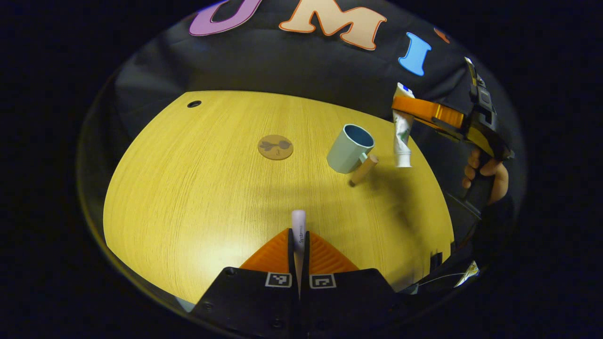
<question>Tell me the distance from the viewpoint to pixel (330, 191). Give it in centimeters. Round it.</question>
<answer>31</answer>
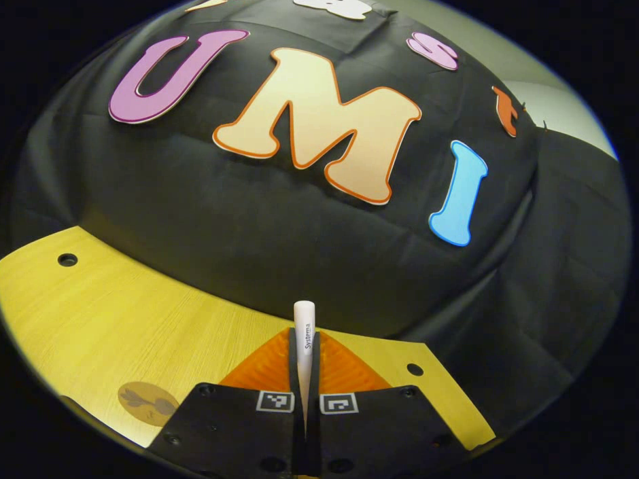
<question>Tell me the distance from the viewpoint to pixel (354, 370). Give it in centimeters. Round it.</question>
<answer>9</answer>
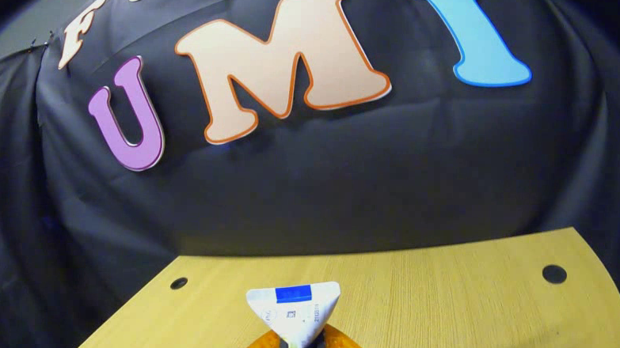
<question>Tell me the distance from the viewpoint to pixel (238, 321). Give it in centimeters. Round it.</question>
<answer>37</answer>
